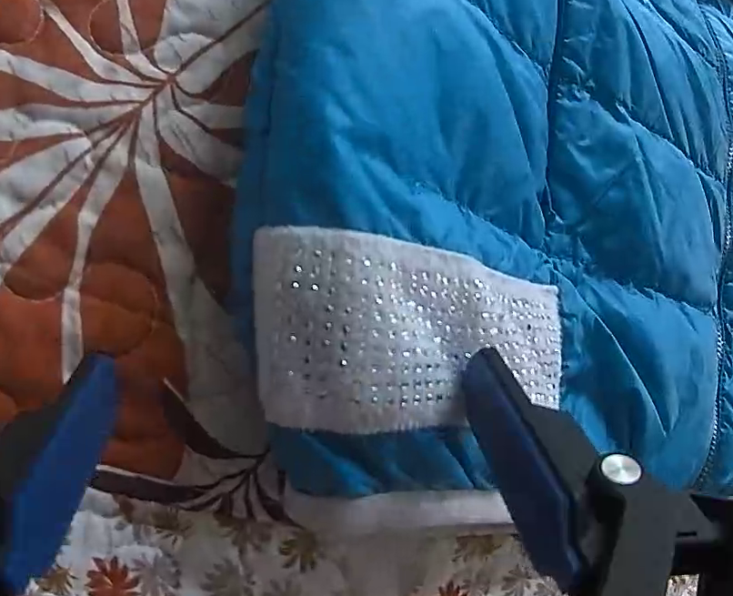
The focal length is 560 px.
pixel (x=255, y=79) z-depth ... 12.0cm
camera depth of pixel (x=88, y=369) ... 9.7cm
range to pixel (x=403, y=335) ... 11.3cm
